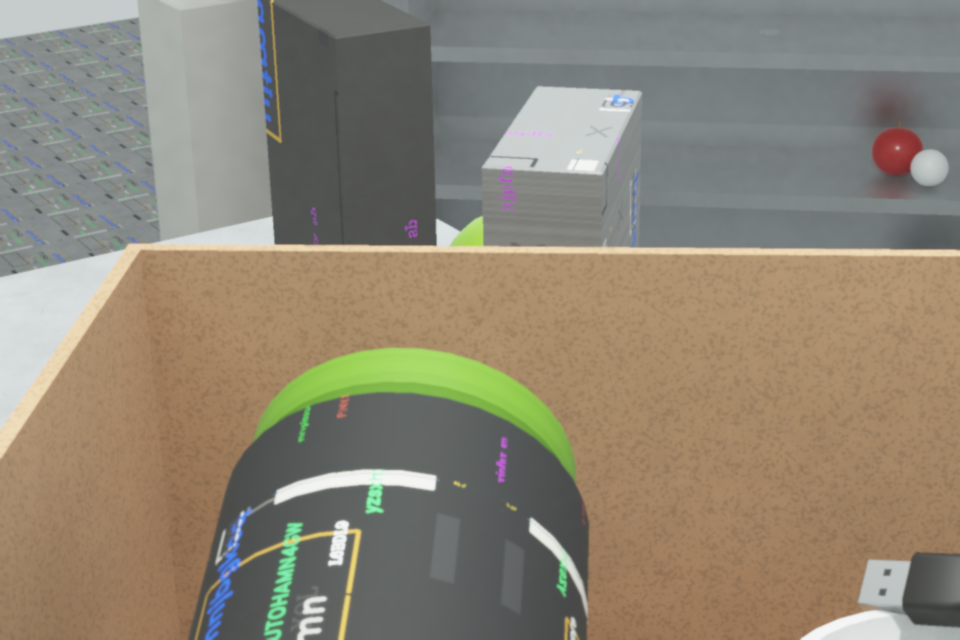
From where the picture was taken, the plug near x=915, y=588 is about 15.9 inches away.
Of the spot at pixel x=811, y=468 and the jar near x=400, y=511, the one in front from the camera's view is the jar near x=400, y=511.
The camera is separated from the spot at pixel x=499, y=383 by 14.7 inches.
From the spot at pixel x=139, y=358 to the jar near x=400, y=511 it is 6.2 inches.
